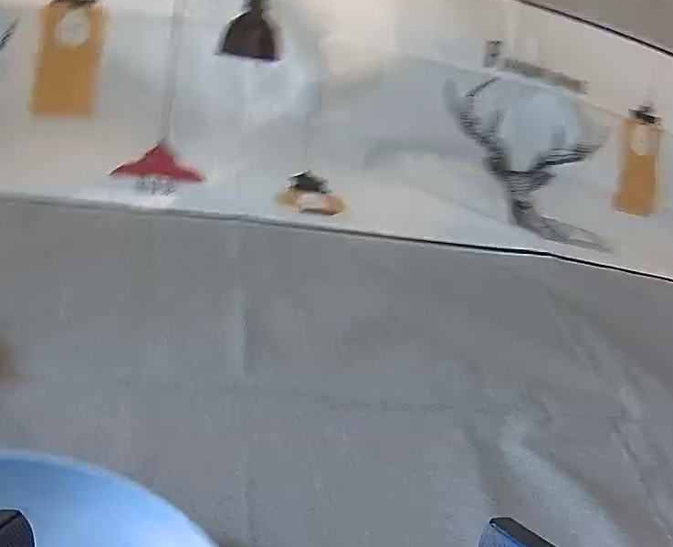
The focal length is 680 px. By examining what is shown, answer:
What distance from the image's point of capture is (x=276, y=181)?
642 millimetres

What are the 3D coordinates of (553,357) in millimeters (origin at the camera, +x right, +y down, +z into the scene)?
(162, 59, 487)

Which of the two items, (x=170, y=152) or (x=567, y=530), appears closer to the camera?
(x=567, y=530)

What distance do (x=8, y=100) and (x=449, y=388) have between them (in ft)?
1.610

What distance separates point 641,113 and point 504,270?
0.255 metres

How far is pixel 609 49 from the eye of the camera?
653 millimetres

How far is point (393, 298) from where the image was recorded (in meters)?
0.515

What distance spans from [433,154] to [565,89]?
0.160 metres

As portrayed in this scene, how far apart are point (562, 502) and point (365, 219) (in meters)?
0.353

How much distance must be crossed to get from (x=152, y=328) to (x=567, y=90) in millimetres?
480

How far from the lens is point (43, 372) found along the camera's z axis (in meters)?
0.361

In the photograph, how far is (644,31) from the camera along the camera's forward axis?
652mm

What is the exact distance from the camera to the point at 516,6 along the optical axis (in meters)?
0.636

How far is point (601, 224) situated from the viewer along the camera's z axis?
0.684 meters

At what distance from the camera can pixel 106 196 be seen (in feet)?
1.954

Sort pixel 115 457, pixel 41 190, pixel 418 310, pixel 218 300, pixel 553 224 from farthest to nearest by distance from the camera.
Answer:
pixel 553 224 > pixel 41 190 > pixel 418 310 > pixel 218 300 > pixel 115 457

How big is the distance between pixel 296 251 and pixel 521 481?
275 millimetres

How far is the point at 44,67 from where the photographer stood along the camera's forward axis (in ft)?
1.963

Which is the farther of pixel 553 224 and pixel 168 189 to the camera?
pixel 553 224

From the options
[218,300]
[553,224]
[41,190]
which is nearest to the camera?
[218,300]

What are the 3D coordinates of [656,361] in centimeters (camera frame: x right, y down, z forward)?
(26.4, 6.4, 51.5)

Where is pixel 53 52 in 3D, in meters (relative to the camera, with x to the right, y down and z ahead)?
(-0.265, -0.221, 0.597)

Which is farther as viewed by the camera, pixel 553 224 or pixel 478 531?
pixel 553 224
